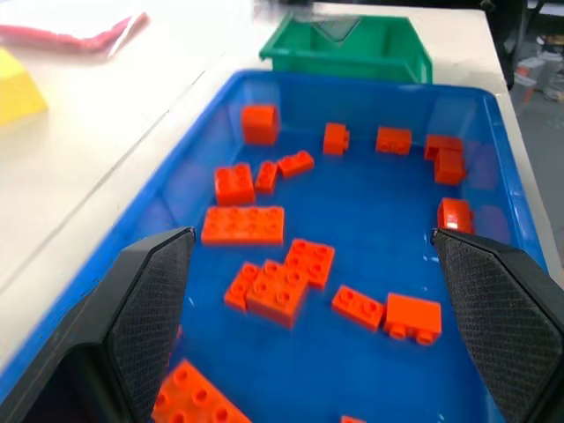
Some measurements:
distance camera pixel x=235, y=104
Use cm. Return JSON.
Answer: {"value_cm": 32.2}
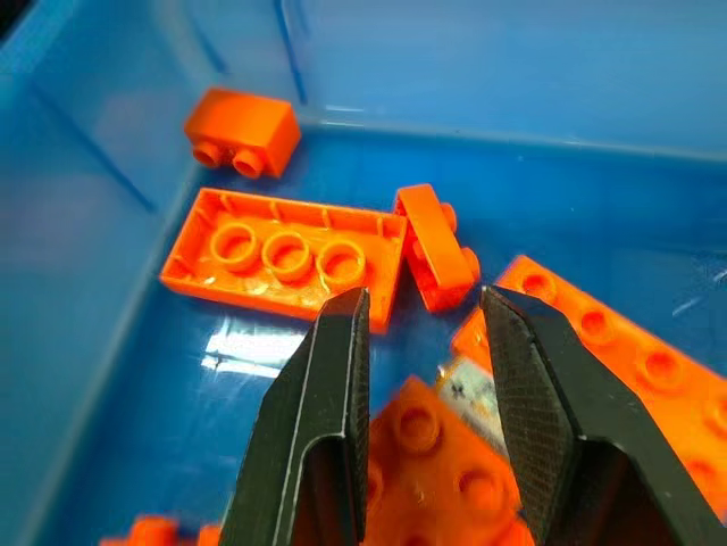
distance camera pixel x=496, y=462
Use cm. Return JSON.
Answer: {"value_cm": 9.6}
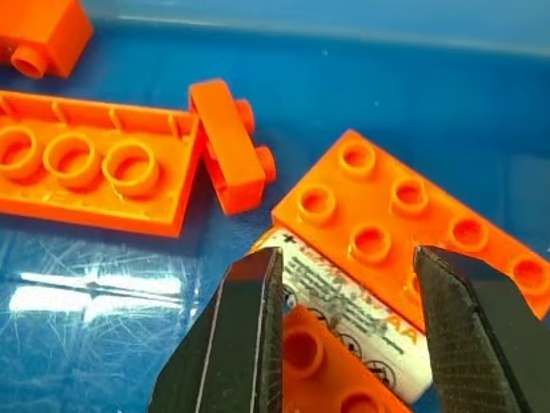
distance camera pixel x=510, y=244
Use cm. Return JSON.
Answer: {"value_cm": 12.1}
